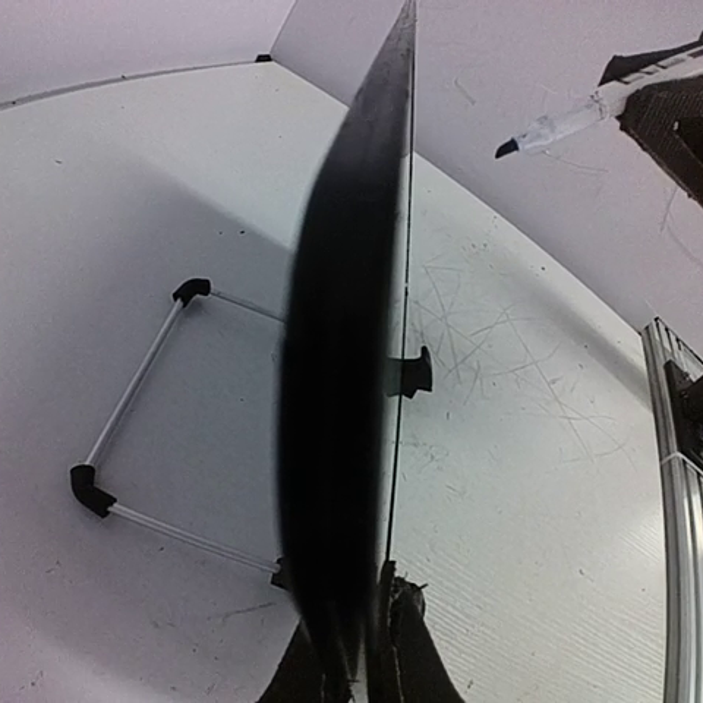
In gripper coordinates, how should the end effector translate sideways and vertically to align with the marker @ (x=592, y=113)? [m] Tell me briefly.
Shift 0.065 meters to the right and 0.094 meters up.
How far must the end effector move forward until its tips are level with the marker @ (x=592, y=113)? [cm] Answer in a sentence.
The axial distance from the jaws to the marker @ (x=592, y=113) is 7.8 centimeters.
